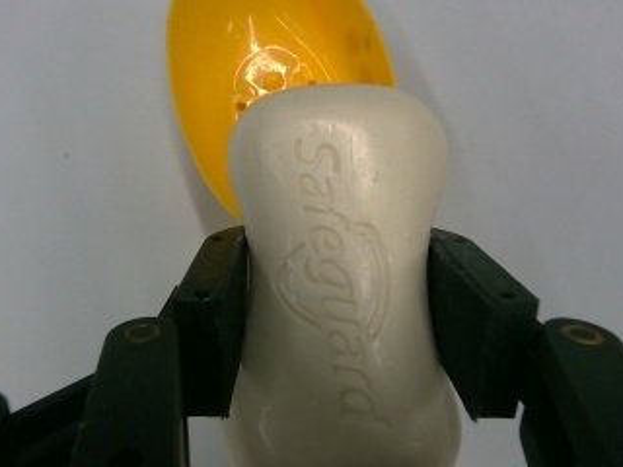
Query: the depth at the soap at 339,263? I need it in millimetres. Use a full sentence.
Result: The soap at 339,263 appears at a camera distance of 80 millimetres.
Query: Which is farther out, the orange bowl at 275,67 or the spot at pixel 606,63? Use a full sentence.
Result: Between the orange bowl at 275,67 and the spot at pixel 606,63, the more distant from the lens is the spot at pixel 606,63.
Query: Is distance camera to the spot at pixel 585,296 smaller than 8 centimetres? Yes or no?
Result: no
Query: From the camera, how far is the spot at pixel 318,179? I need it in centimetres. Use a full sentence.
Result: From where the picture was taken, the spot at pixel 318,179 is about 8.0 centimetres away.
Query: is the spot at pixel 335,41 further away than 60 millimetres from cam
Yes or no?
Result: yes
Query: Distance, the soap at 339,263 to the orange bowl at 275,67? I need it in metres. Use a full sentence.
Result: The actual distance between the soap at 339,263 and the orange bowl at 275,67 is close to 0.104 metres.
